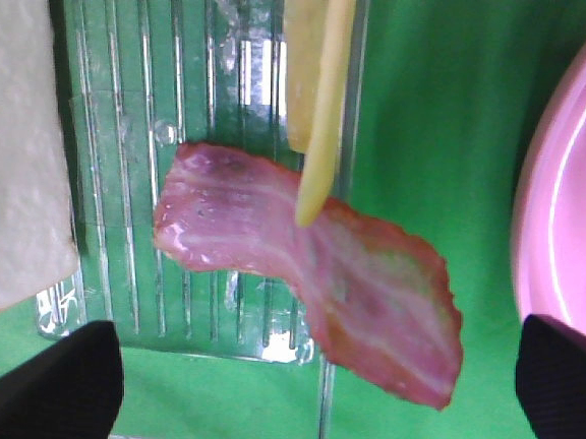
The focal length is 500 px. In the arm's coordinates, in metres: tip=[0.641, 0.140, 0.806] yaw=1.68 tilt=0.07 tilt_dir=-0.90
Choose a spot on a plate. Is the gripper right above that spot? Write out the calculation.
Plate: at (581, 188)
Spot straight below the gripper: (320, 318)
Error right in the image ≈ 0.085 m
Error up in the image ≈ 0.023 m
Image right, in the arm's axes = (cos(yaw), sin(yaw)) = (cos(1.68), sin(1.68)) = (-0.109, 0.994)
Image up, in the arm's axes = (-sin(yaw), cos(yaw)) = (-0.994, -0.109)
Move = error right × image right + error up × image up = 0.085 × (-0.109, 0.994) + 0.023 × (-0.994, -0.109) = (-0.032, 0.082) m
Goal = tip + move = (0.641, 0.140) + (-0.032, 0.082) = (0.609, 0.222) m
Distance to move = √((-0.032)² + 0.082²) = 0.088 m
Lined up (within 0.02 m)? 0.088 ≥ 0.02, so no
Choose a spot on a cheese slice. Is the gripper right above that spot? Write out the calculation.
Cheese slice: at (37, 254)
Spot straight below the gripper: (320, 318)
Error right in the image ≈ -0.098 m
Error up in the image ≈ -0.003 m
Image right, in the arm's axes = (cos(yaw), sin(yaw)) = (cos(1.68), sin(1.68)) = (-0.109, 0.994)
Image up, in the arm's axes = (-sin(yaw), cos(yaw)) = (-0.994, -0.109)
Move = error right × image right + error up × image up = -0.098 × (-0.109, 0.994) + (-0.003) × (-0.994, -0.109) = (0.014, -0.097) m
Goal = tip + move = (0.641, 0.140) + (0.014, -0.097) = (0.655, 0.043) m
Distance to move = √(0.014² + (-0.097)²) = 0.098 m
Lined up (within 0.02 m)? 0.098 ≥ 0.02, so no
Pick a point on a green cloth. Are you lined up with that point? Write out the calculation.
Green cloth: at (464, 73)
Spot straight below the gripper: (320, 318)
Error right in the image ≈ 0.044 m
Error up in the image ≈ 0.058 m
Image right, in the arm's axes = (cos(yaw), sin(yaw)) = (cos(1.68), sin(1.68)) = (-0.109, 0.994)
Image up, in the arm's axes = (-sin(yaw), cos(yaw)) = (-0.994, -0.109)
Move = error right × image right + error up × image up = 0.044 × (-0.109, 0.994) + 0.058 × (-0.994, -0.109) = (-0.062, 0.037) m
Goal = tip + move = (0.641, 0.140) + (-0.062, 0.037) = (0.579, 0.177) m
Distance to move = √((-0.062)² + 0.037²) = 0.072 m
Lined up (within 0.02 m)? 0.072 ≥ 0.02, so no
